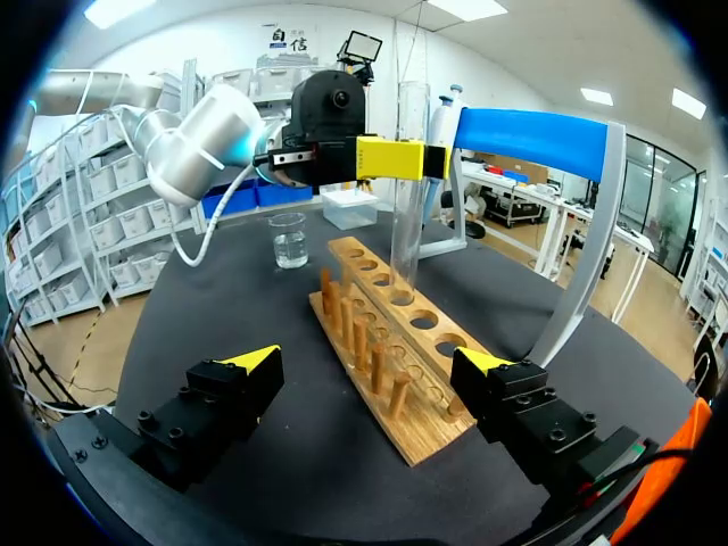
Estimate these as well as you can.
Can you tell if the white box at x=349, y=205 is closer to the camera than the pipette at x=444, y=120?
no

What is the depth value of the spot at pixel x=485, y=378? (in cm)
7.4

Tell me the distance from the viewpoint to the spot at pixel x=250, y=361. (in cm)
8.1

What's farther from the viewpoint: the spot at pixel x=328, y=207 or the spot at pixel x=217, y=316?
spot at pixel x=328, y=207

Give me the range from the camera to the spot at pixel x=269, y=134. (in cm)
24.1

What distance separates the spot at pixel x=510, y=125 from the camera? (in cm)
21.7

